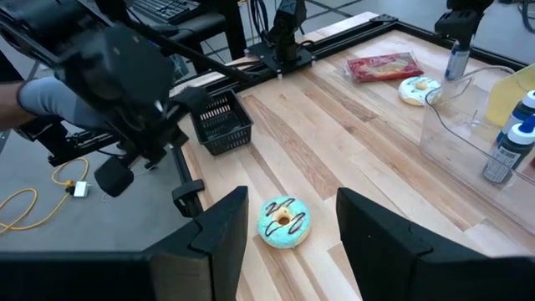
<question>To slide the bottle @ (515, 146) away from the centre of the photo, which side of it should I push, right or left?</question>
<answer>left</answer>
<question>In this photo, which edge of the bottle @ (515, 146) faces toward the mint-iced doughnut: left or right?</question>
<answer>left</answer>
<question>Were the photo printed and hung upside down on a wall, which of the bottle @ (515, 146) or the mint-iced doughnut would be seen nearer the ceiling?</question>
<answer>the mint-iced doughnut</answer>
